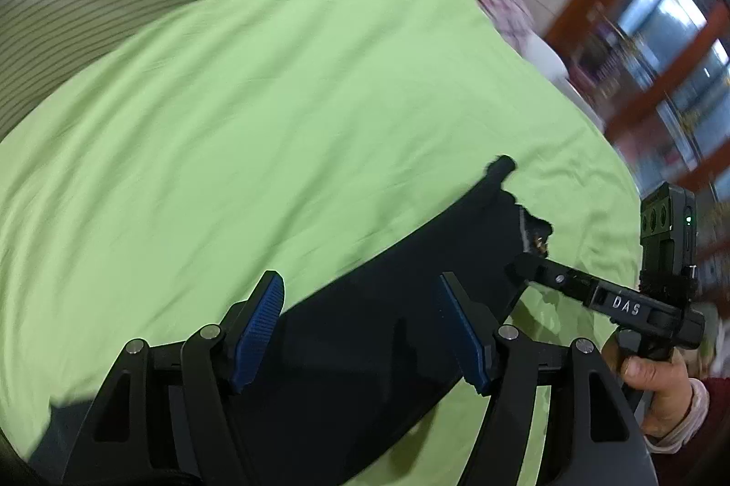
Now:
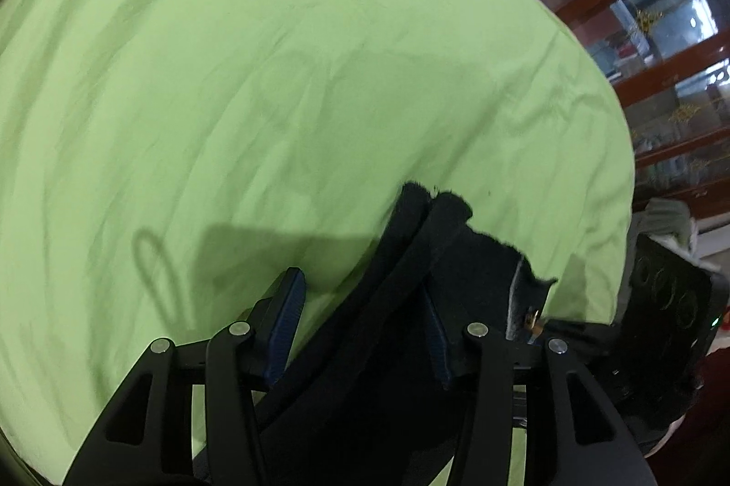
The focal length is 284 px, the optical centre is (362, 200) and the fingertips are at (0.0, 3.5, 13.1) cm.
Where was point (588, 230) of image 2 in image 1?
[592, 250]
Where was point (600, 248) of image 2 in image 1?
[603, 269]
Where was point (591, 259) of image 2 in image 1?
[596, 272]
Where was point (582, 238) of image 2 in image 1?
[587, 252]
